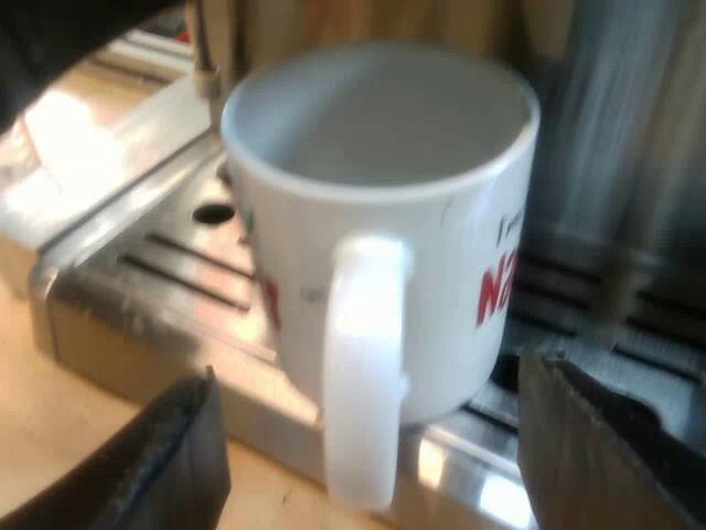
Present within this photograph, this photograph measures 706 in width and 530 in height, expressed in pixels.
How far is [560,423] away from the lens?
104 millimetres

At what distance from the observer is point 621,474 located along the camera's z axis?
0.087m

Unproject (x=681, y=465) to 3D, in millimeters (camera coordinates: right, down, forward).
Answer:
(37, 22, 79)

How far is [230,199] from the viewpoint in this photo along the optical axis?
0.990 ft

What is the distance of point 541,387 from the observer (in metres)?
0.113

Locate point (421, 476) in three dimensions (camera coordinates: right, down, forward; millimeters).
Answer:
(17, 59, 199)

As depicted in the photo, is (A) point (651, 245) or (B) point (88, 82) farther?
(B) point (88, 82)

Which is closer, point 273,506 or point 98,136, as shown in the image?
point 273,506

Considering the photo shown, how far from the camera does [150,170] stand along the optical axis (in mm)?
331

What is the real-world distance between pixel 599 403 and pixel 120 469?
6.6 centimetres

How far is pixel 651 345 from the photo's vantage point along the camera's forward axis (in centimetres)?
23.3

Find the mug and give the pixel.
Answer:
[441, 287]

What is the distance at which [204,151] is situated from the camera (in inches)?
13.19

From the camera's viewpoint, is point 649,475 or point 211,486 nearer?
point 649,475

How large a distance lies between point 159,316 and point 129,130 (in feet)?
0.492

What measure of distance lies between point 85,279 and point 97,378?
4.2cm

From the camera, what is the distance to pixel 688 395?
218 millimetres

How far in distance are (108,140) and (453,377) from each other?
0.803 feet
